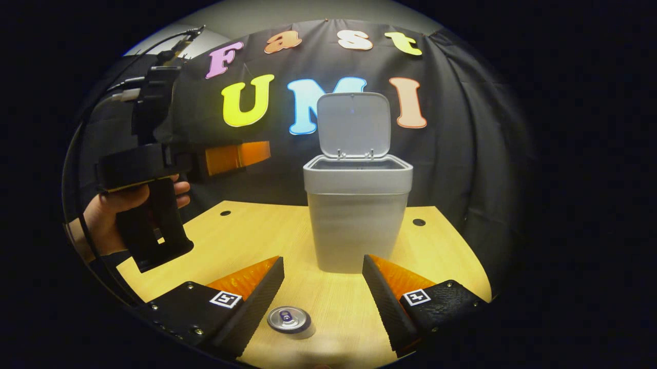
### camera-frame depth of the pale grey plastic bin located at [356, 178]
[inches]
10 inches

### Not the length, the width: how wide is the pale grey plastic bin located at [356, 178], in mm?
184 millimetres

